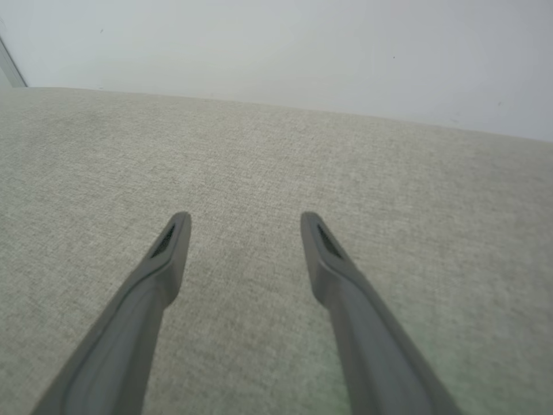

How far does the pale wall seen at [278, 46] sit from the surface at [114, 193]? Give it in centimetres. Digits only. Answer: 33.6
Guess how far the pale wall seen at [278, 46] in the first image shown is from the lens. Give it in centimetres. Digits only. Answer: 39.2
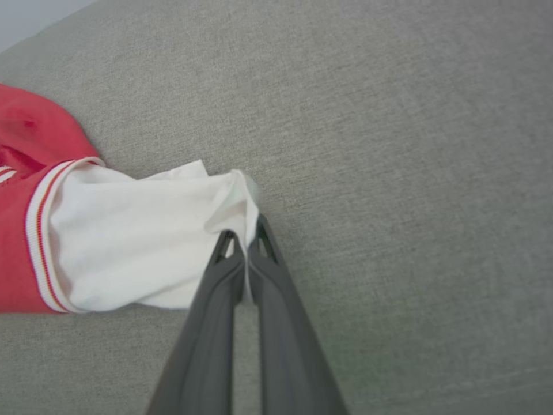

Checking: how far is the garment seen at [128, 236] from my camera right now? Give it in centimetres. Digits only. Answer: 13.2
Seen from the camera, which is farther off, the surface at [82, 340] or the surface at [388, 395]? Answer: surface at [82, 340]
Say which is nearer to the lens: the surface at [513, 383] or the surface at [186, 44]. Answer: surface at [513, 383]
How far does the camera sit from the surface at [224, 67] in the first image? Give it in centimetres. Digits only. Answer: 43.7
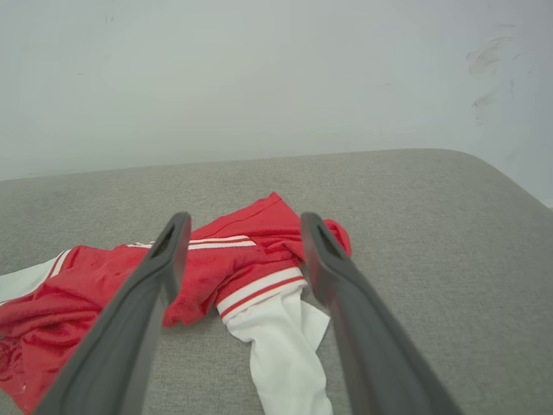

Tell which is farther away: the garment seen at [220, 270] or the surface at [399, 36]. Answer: surface at [399, 36]
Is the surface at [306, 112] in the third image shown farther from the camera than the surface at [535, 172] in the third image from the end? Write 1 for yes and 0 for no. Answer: 1
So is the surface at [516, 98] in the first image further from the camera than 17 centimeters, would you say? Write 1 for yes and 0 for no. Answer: 1
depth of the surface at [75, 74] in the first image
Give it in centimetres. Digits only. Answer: 55.5
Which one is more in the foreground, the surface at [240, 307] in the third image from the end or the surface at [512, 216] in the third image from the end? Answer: surface at [240, 307] in the third image from the end
